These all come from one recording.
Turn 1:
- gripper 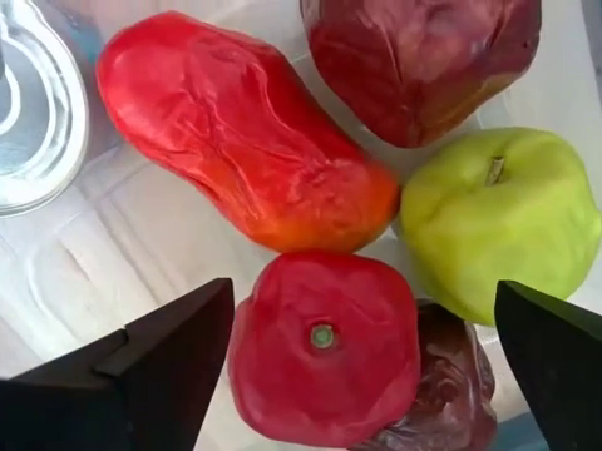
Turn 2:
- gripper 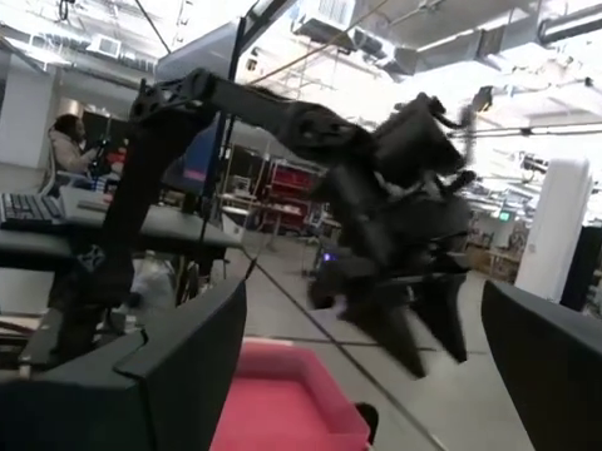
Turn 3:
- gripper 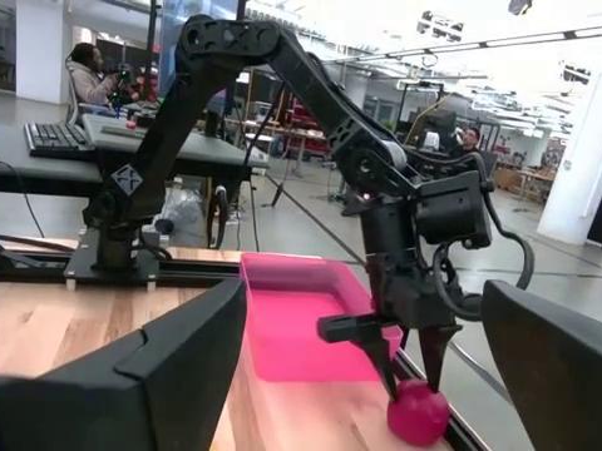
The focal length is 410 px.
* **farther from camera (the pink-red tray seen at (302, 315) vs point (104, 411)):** the pink-red tray seen at (302, 315)
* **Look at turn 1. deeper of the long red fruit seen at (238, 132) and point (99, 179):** point (99, 179)
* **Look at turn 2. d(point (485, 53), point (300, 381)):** 392.0 centimetres
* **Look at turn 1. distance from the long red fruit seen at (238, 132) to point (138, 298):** 12.4 centimetres
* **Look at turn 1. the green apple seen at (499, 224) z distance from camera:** 12.5 centimetres
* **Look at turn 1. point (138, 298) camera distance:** 21.4 centimetres
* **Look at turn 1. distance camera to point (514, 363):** 9.3 centimetres
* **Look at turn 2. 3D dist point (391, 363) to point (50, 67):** 504.8 centimetres
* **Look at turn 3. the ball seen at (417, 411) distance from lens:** 41.2 centimetres
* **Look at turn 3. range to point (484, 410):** 183.8 centimetres
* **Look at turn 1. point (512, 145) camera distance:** 13.7 centimetres
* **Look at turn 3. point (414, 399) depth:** 41.9 centimetres
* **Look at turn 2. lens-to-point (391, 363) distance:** 318.5 centimetres
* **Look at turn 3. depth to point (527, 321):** 8.3 centimetres
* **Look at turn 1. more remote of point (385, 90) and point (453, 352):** point (453, 352)
